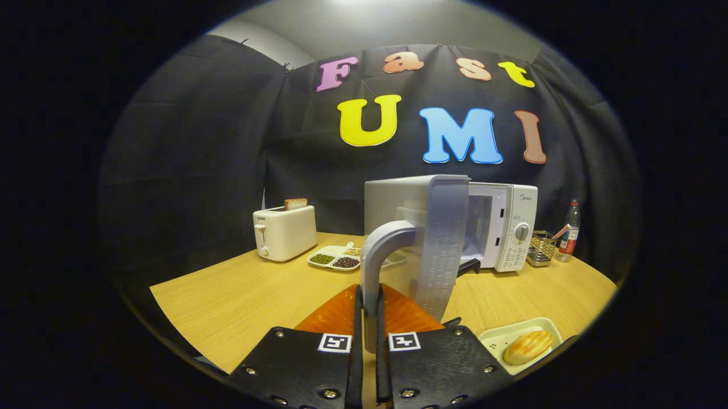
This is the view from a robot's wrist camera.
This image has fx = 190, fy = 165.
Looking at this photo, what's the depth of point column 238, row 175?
Point column 238, row 175 sits about 75cm away.
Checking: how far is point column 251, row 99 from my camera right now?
The depth is 69cm.
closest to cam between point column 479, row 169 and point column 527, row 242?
Going with point column 527, row 242.
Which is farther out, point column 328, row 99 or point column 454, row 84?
My answer is point column 328, row 99.
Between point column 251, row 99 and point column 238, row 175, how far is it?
That's roughly 51cm.
